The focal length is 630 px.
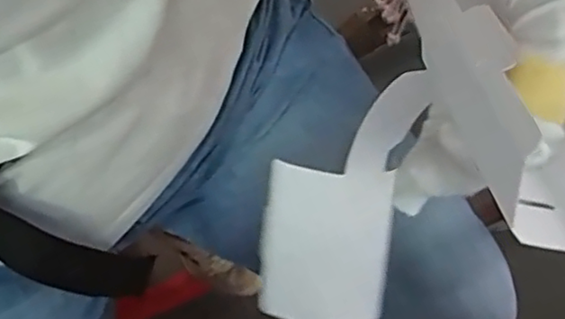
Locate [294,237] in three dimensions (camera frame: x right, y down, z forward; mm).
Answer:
(6, 38, 303)

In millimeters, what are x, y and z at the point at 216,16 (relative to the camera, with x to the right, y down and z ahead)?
(-36, -76, 337)

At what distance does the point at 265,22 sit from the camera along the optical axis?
0.42 metres

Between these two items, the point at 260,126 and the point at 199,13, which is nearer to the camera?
the point at 199,13

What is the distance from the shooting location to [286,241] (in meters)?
0.30

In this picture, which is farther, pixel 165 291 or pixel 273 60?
pixel 165 291

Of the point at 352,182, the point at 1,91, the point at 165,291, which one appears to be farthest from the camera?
the point at 165,291

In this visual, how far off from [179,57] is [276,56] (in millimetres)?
116

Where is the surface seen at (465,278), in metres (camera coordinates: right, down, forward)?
(0.137, 0.089, 0.472)

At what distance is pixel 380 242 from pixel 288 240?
44 millimetres

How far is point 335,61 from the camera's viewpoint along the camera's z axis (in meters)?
0.46

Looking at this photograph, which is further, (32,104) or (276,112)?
(276,112)

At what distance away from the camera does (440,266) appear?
0.46 meters

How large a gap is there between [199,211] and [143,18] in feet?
0.67

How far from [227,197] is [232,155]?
3.1 cm

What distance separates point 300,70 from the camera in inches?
16.97

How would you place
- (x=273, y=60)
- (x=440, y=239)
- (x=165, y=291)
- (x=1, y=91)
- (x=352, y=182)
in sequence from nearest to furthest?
1. (x=1, y=91)
2. (x=352, y=182)
3. (x=273, y=60)
4. (x=440, y=239)
5. (x=165, y=291)

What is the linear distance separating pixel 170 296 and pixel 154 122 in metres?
0.58

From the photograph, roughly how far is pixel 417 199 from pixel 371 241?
0.225 feet

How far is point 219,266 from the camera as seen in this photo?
76.5cm

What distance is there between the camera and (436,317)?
1.540 feet

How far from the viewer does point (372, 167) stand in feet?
0.94

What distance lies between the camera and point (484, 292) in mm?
487
